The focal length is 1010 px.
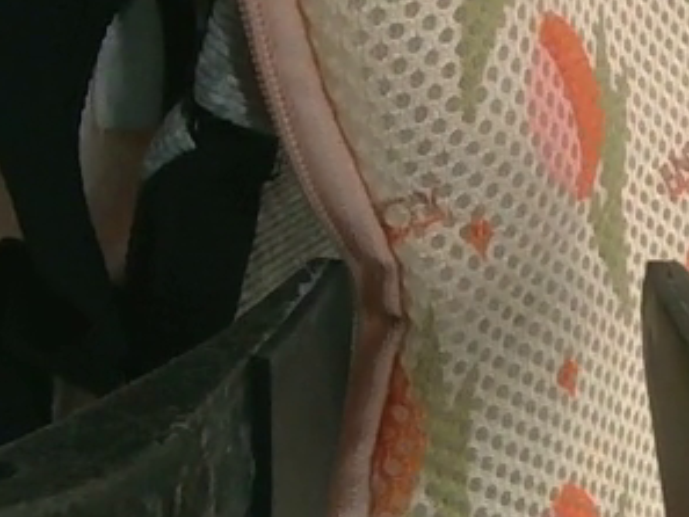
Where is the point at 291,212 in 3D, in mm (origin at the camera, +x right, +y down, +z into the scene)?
(-7, -7, 154)

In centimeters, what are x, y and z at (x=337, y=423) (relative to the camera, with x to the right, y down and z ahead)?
(0.0, 2.1, 13.8)

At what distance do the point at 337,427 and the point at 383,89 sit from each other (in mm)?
45

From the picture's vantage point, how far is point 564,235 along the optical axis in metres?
0.151

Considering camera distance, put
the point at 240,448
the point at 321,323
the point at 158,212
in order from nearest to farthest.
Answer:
1. the point at 240,448
2. the point at 321,323
3. the point at 158,212

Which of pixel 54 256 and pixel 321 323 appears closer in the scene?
pixel 321 323

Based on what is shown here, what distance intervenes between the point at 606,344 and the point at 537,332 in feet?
0.050

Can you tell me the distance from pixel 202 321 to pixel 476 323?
0.042m

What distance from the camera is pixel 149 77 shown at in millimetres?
167

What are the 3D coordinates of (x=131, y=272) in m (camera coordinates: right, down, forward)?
(-0.031, 0.002, 0.159)

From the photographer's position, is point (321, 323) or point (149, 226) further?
point (149, 226)

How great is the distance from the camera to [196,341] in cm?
16.1

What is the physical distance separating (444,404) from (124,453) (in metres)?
0.070

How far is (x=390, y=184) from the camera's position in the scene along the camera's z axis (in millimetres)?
134

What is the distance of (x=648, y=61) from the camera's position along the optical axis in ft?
0.531

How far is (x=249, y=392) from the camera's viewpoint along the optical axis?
0.102 metres

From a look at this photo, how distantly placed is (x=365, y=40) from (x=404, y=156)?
17mm

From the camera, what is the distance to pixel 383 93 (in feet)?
0.424

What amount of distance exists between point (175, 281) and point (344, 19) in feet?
0.171

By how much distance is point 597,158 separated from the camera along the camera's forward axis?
6.04 inches

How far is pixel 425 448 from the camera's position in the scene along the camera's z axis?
0.483 ft

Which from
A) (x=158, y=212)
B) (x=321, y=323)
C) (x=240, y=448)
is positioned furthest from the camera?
(x=158, y=212)
